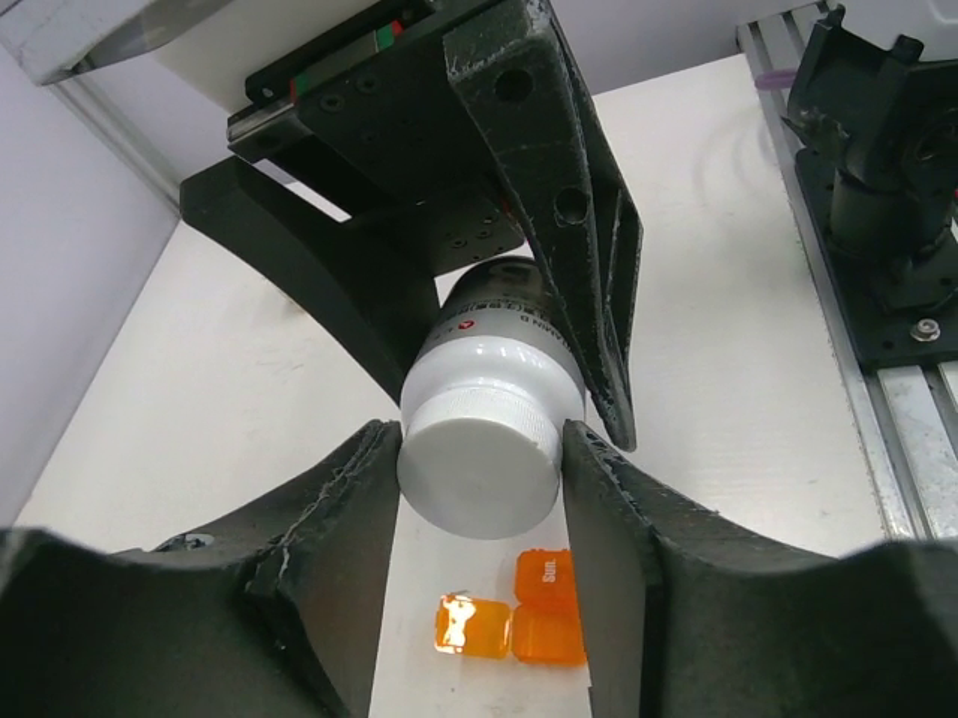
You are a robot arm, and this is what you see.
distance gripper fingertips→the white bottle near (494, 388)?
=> That's about 0.017 m.
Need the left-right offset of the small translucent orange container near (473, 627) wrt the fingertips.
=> Something like 0.003 m to the left.
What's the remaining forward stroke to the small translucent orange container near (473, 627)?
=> Still 0.009 m.
